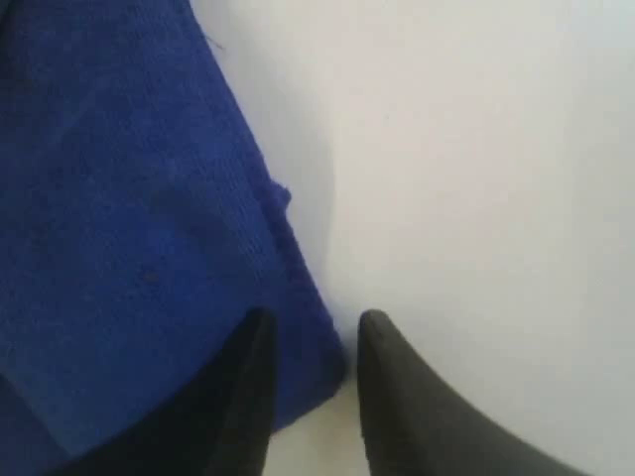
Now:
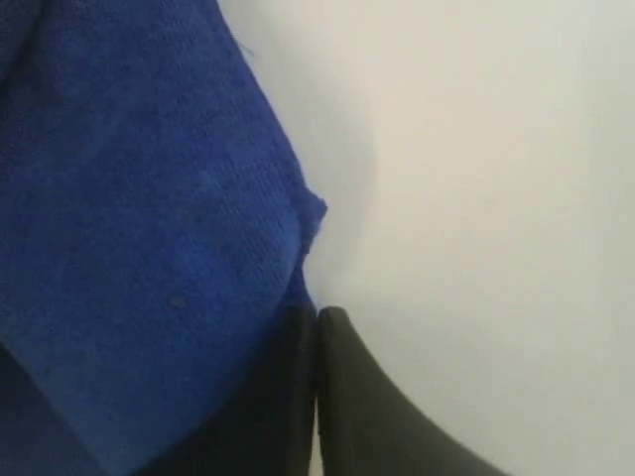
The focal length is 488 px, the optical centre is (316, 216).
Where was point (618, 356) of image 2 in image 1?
[544, 374]
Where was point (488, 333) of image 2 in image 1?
[434, 353]
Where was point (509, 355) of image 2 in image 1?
[452, 373]
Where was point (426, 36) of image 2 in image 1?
[382, 98]
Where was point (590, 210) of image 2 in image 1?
[519, 247]
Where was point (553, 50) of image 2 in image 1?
[486, 112]
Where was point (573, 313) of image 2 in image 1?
[506, 336]
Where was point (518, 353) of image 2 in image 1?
[459, 371]
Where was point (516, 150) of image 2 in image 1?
[457, 195]
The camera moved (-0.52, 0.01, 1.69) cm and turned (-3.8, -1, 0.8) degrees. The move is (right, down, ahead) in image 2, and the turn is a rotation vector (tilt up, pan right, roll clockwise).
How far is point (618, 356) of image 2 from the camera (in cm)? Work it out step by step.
Match in image 1: (544, 374)
Lens distortion: small
Without the rotation = (544, 374) rotated by (3.8, 1, -0.8) degrees = (552, 337)
Disparity in x = 552 − 618 = -66 px
Pixels from centre = 552 − 316 = 236 px
Depth = (focal length × move right − pixels from centre × move ahead) ÷ disparity = (488 × (-0.52) − 236 × 1.69) ÷ (-66) = (-253.76 − 398.84) ÷ (-66) = -652.6 ÷ (-66) = 9.9 cm
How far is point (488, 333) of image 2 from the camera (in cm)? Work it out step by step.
Match in image 1: (434, 353)
Lens distortion: small
Without the rotation = (434, 353) rotated by (3.8, 1, -0.8) degrees = (443, 318)
Disparity in x = 443 − 488 = -45 px
Pixels from centre = 443 − 316 = 127 px
Depth = (focal length × move right − pixels from centre × move ahead) ÷ disparity = (488 × (-0.52) − 127 × 1.69) ÷ (-45) = (-253.76 − 214.63) ÷ (-45) = -468.39 ÷ (-45) = 10.4 cm
